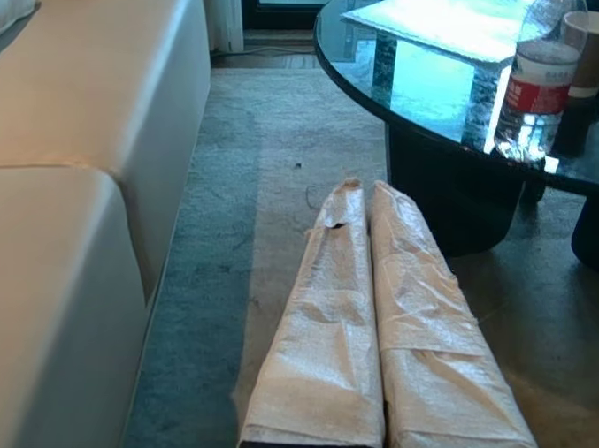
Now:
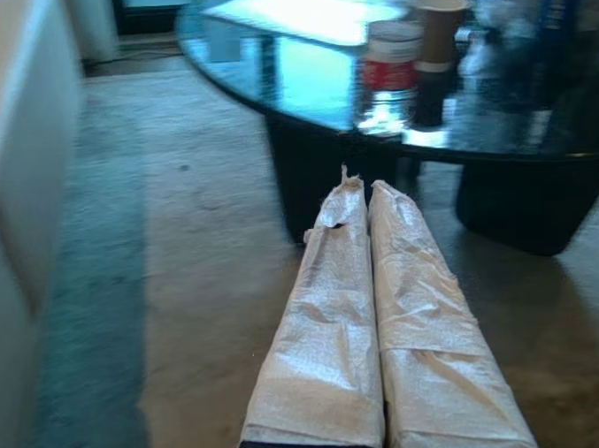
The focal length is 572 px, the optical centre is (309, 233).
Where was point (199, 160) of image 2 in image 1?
[311, 160]
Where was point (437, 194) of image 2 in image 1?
[555, 223]
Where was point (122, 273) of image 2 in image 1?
[228, 262]
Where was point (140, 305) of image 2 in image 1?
[241, 296]
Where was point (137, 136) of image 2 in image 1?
[255, 130]
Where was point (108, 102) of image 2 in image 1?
[230, 94]
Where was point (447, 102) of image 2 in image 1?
[590, 130]
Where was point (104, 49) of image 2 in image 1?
[232, 42]
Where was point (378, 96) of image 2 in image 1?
[522, 119]
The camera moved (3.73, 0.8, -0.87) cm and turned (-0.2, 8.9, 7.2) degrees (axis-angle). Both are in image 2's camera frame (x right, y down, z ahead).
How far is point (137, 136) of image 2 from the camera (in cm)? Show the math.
Same point in image 1: (255, 130)
Lens distortion: small
Corrected for the turn = (255, 130) rotated by (0.2, -8.9, -7.2) degrees = (150, 138)
Shift in x = 150 - 137 = 13 px
Pixels from centre = 150 - 309 = -159 px
Depth = (focal length × move right - pixels from centre × move ahead) / shift = (572 × 3.73 - (-159) × (-0.87)) / 13 = (2133.56 - 138.33) / 13 = 1995.23 / 13 = 153.5 cm
